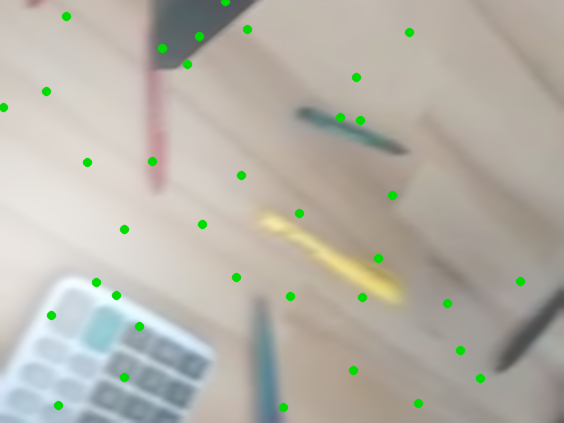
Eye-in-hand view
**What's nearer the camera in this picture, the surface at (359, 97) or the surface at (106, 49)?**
surface at (106, 49)

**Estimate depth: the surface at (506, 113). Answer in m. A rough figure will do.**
0.54

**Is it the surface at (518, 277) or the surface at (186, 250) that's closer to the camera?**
surface at (186, 250)

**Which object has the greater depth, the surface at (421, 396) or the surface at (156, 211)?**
surface at (421, 396)

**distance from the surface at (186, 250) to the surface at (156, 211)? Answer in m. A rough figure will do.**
0.03

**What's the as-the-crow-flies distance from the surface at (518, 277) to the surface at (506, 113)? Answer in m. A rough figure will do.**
0.14

